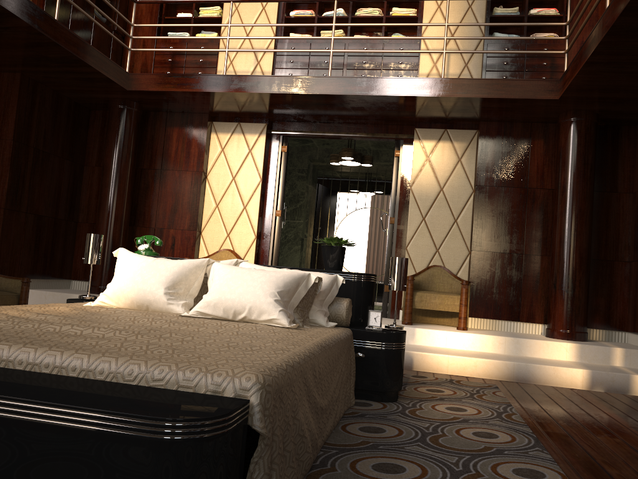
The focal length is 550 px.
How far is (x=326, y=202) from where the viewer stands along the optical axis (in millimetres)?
7444

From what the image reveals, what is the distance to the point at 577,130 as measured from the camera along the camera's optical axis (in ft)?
15.3

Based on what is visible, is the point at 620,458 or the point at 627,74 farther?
the point at 627,74

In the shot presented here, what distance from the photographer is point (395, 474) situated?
5.81ft

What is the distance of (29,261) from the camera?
5.18 meters

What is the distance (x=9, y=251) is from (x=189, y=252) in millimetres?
1602

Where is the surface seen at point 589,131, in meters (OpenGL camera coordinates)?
(2.28, 0.91, -4.65)

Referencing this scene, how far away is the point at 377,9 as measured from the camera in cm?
569

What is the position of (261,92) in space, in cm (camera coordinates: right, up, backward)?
(-51, 130, -491)

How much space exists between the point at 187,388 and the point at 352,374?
1514mm

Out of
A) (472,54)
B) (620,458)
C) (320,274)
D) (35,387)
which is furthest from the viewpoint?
(472,54)

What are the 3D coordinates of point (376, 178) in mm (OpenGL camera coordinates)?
(767, 809, -7357)

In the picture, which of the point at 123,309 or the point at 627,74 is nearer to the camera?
the point at 123,309

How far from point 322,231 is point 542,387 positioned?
13.4 feet

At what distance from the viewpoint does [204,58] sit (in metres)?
5.92

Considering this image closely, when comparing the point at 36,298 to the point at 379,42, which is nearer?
the point at 36,298

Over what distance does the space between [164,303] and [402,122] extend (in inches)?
141

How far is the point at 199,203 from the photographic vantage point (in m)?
5.62

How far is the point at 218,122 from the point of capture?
5.76 m

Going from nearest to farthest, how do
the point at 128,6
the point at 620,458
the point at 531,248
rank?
the point at 620,458 → the point at 531,248 → the point at 128,6

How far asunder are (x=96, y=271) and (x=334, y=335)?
374cm

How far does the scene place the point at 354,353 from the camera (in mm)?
2780

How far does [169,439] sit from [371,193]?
6.47 meters
